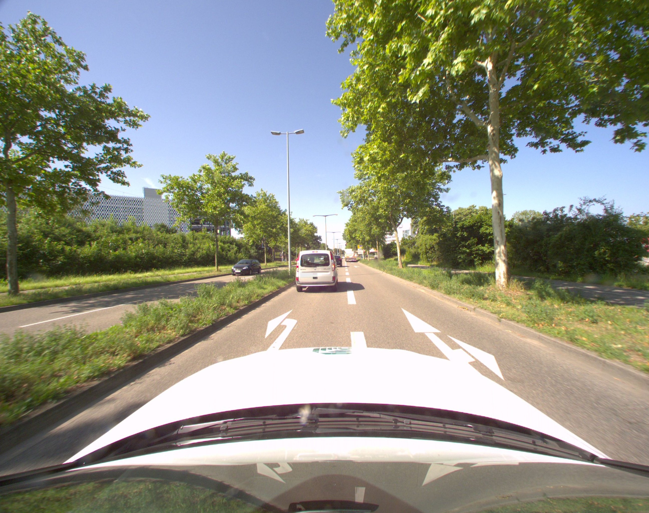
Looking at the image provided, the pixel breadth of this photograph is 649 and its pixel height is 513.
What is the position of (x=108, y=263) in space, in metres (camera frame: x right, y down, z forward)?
(-21.48, 0.83, 23.62)

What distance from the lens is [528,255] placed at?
1579cm

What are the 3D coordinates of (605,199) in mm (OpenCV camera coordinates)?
(14107, -2805, 12388)

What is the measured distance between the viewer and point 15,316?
6.96 meters

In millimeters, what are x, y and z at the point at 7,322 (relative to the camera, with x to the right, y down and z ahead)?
(-8337, 1719, 6301)

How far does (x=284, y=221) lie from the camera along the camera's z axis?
122 feet

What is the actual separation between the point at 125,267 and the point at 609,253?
37352 mm

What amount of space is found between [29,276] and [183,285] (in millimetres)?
14041

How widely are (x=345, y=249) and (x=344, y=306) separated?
222ft

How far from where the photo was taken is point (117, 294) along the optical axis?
36.7 feet

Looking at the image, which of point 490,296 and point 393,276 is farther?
point 393,276

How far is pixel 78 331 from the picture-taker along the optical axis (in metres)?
3.83

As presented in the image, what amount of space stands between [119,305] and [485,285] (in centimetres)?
1279

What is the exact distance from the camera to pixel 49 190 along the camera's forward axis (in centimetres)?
1107

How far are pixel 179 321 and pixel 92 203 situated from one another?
42.8 ft

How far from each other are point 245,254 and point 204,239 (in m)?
11.6

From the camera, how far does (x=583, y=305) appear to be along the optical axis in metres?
6.01

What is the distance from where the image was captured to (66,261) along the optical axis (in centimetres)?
1991

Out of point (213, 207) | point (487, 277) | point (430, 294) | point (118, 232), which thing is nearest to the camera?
point (430, 294)

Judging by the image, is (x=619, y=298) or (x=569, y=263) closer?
(x=619, y=298)

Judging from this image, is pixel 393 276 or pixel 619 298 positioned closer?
pixel 619 298

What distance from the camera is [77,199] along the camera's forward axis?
11.6 m

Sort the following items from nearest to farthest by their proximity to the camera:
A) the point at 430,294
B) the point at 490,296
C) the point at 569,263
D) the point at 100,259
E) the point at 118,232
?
the point at 490,296 → the point at 430,294 → the point at 569,263 → the point at 100,259 → the point at 118,232
